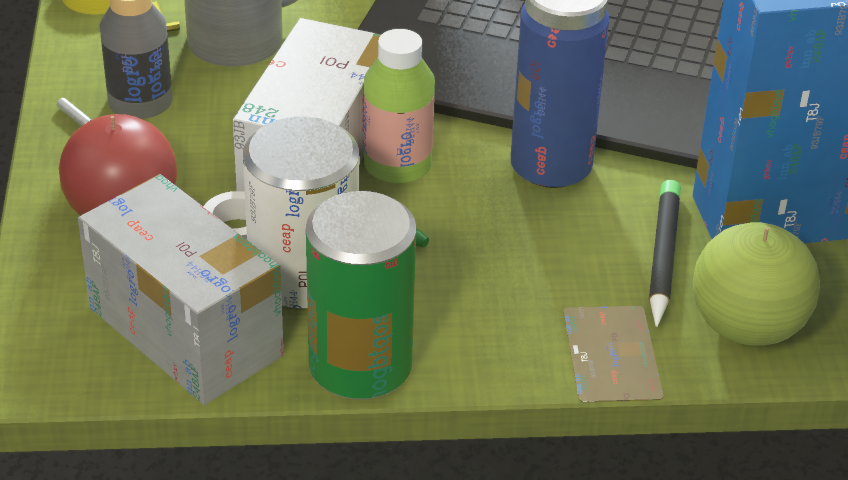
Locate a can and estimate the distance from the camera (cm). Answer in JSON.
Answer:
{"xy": [360, 294], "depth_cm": 107.2}

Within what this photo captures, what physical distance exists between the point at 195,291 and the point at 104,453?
1072mm

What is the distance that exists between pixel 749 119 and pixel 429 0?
365 millimetres

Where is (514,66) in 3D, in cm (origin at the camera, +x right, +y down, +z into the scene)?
(7.0, -13.3, 139.0)

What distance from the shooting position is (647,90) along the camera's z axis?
4.499ft

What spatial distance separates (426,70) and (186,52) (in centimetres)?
24.4

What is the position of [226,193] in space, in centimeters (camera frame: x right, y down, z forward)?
(-13.7, -3.2, 125.6)

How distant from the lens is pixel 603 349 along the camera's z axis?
117.5 cm

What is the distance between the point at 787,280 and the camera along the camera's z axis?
1134 mm

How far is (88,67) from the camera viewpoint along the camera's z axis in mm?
1395

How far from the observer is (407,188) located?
129.5cm

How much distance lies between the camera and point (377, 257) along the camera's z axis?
105.8 centimetres

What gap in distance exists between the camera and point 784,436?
2.162 m

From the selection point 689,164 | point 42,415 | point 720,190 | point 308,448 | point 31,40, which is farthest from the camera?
point 31,40

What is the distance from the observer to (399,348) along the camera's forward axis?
111.7 cm

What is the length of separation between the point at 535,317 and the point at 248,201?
20.5 centimetres

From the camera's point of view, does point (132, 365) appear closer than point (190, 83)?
Yes

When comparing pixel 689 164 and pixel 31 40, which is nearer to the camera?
pixel 689 164

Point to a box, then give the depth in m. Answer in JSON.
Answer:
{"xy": [183, 287], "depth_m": 1.093}
